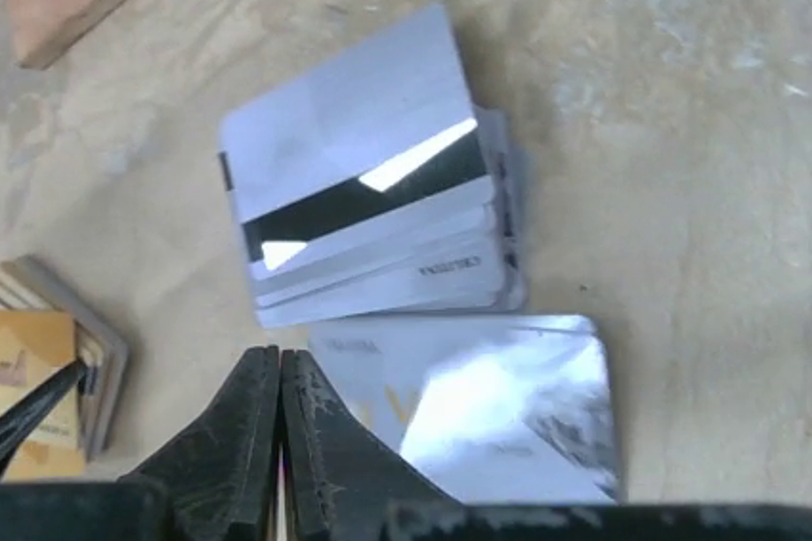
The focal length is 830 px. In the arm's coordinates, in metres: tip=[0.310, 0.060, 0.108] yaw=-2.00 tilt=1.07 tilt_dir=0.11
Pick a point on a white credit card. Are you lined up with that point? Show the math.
White credit card: at (352, 150)
Where the gripper would land if it went straight down: (516, 340)
Gap right in the image ≈ -0.039 m
Gap up in the image ≈ 0.050 m
Image right, in the arm's axes = (cos(yaw), sin(yaw)) = (cos(-2.00), sin(-2.00)) = (-0.416, -0.909)
Image up, in the arm's axes = (-sin(yaw), cos(yaw)) = (0.909, -0.416)
Move = gap right × image right + gap up × image up = -0.039 × (-0.416, -0.909) + 0.050 × (0.909, -0.416) = (0.062, 0.015) m
New position = tip + move = (0.310, 0.060) + (0.062, 0.015) = (0.372, 0.075) m
Length of the move = √(0.062² + 0.015²) = 0.064 m
Lined up (within 0.02 m)? 0.064 ≥ 0.02, so no
